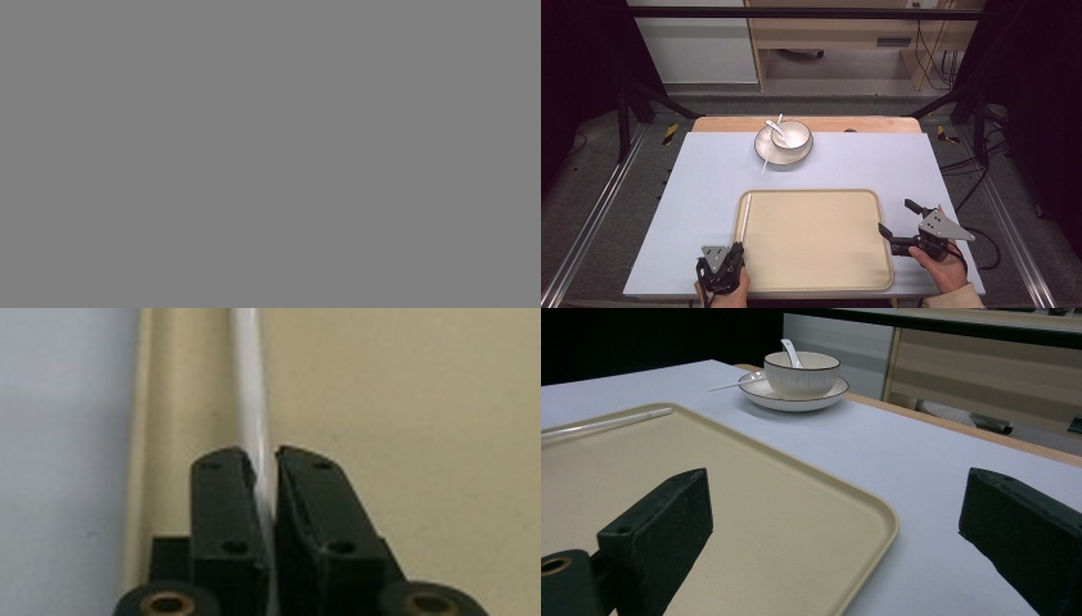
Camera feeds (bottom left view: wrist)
Query: Is pixel 437,339 or pixel 360,488 the nearer one?
Result: The closer one is pixel 360,488.
Query: Is the thin white chopstick at 246,318 or pixel 204,426 the nearer one?
Result: The closer one is pixel 204,426.
Query: Is pixel 533,563 or pixel 130,509 the nearer one?
Result: The closer one is pixel 130,509.
Query: Is pixel 509,590 or pixel 1,572 the nearer one?
Result: The closer one is pixel 1,572.
Query: Checking: how far is the thin white chopstick at 246,318 from pixel 437,339 in centimeters?
Result: approx 5.4 centimeters
